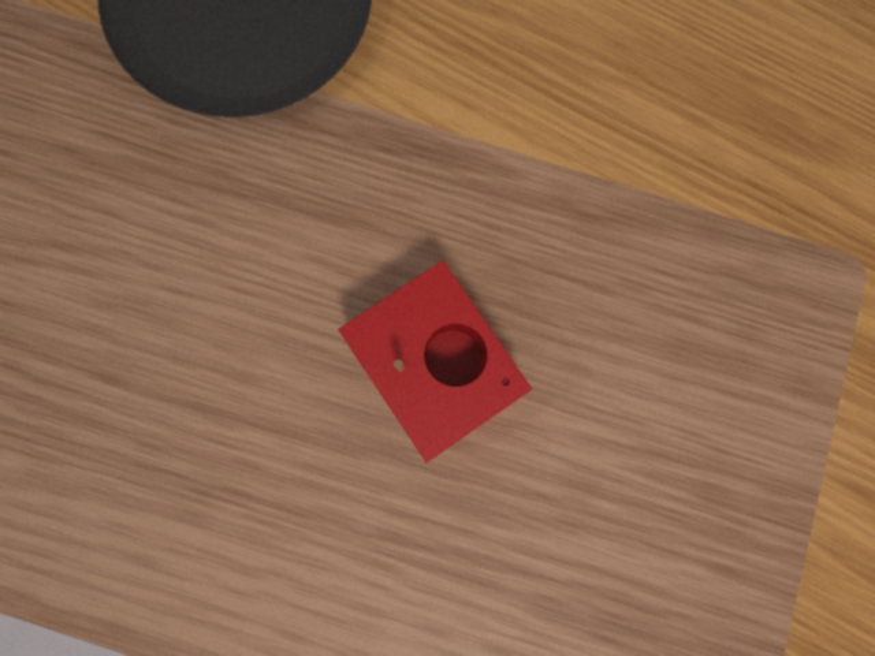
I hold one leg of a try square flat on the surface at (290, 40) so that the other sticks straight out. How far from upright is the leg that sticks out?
0 degrees

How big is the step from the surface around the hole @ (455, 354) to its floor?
4cm

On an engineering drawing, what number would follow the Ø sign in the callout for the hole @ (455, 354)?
4cm

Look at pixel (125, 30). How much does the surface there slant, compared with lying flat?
23 degrees

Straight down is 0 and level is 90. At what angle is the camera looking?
7 degrees

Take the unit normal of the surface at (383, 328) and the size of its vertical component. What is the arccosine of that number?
0 degrees

